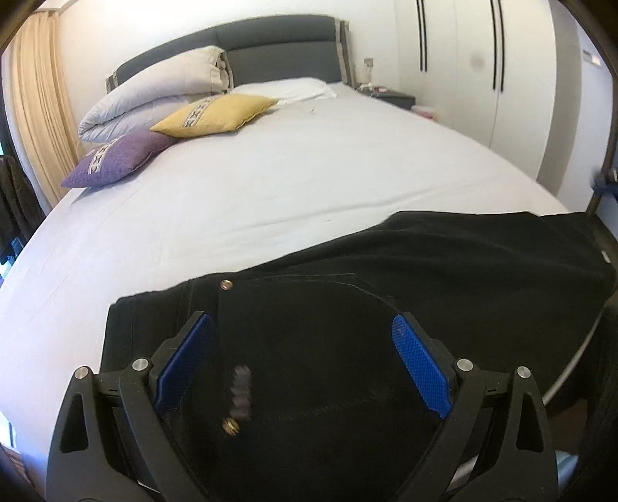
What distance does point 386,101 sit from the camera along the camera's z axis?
5.275ft

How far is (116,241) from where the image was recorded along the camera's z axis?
340mm

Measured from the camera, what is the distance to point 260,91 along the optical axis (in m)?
1.280

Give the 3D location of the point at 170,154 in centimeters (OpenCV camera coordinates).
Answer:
(-45.2, -33.3, 68.5)

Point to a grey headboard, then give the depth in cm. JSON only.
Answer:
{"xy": [278, 50], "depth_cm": 138.1}

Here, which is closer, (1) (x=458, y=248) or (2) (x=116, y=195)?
(1) (x=458, y=248)

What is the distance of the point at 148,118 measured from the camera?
0.994 m

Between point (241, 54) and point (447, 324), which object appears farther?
point (241, 54)

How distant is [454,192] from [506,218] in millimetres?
135

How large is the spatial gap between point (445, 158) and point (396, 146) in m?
0.126

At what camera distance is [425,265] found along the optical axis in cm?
18.7

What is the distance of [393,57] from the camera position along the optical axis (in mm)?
1668

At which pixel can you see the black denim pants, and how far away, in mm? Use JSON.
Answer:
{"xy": [444, 270], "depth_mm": 181}

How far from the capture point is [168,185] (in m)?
0.476

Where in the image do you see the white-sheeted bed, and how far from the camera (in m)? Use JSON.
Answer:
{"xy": [289, 185], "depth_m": 0.394}

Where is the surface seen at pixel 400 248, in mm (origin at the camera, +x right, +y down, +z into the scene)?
(89, -3, 205)

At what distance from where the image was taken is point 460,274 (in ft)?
0.580

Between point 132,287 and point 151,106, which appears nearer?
point 132,287

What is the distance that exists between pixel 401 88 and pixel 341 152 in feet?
7.043

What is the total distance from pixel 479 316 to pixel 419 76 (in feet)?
7.641
